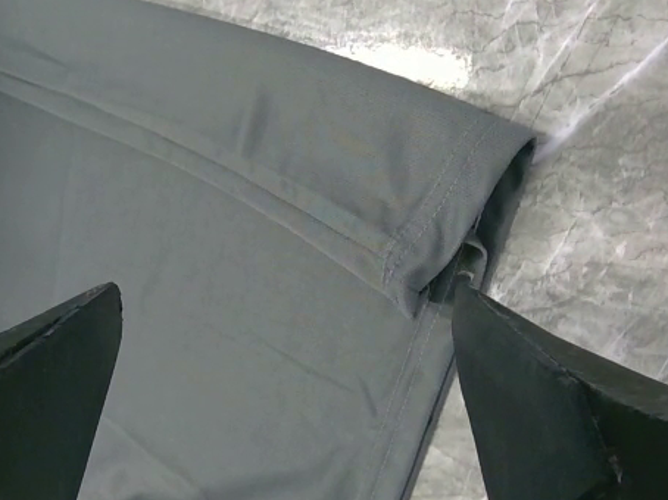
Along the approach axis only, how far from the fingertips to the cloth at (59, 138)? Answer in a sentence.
Along the gripper's pointing direction, the cloth at (59, 138) lies ahead of the fingertips by 0.195 metres.
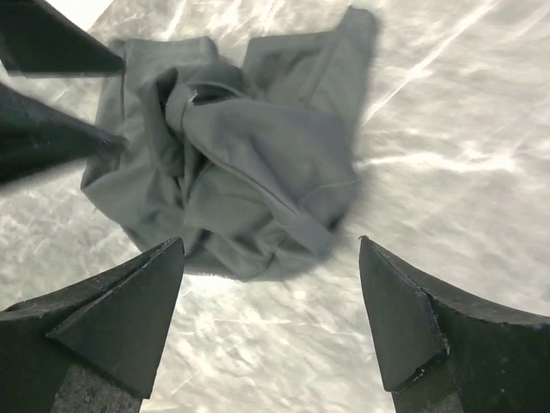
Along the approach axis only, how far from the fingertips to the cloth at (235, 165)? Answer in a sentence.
Along the gripper's pointing direction, the cloth at (235, 165) lies ahead of the fingertips by 0.092 metres.
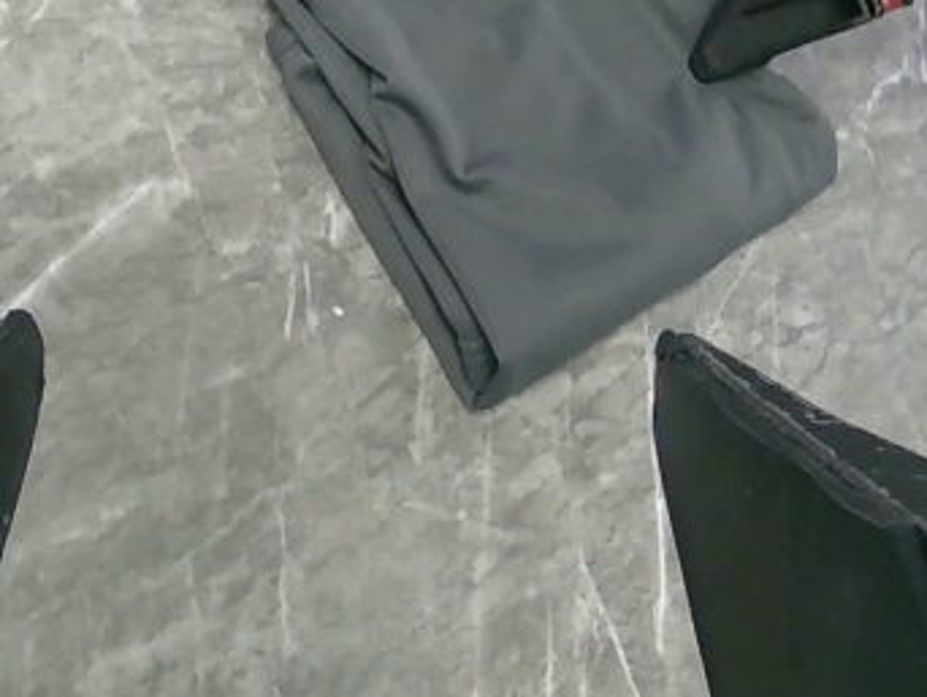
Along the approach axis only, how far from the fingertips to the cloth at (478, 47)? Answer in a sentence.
Along the gripper's pointing direction, the cloth at (478, 47) lies ahead of the fingertips by 0.253 metres.
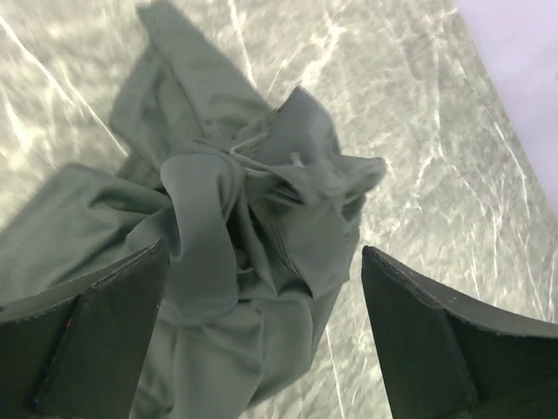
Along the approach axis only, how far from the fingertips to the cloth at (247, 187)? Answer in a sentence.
Along the gripper's pointing direction, the cloth at (247, 187) lies ahead of the fingertips by 0.049 metres.
